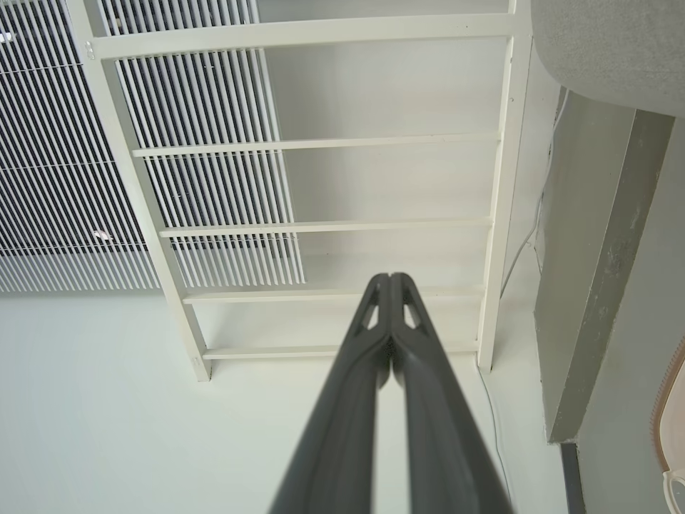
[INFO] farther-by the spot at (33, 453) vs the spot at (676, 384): 28.2 in
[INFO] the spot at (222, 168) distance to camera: 33.5 in
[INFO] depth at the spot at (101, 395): 44.8 in
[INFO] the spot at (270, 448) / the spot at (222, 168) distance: 30.5 in
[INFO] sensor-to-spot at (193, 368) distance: 42.8 in
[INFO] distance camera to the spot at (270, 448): 40.0 in
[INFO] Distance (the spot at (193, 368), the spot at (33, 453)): 22.3 in
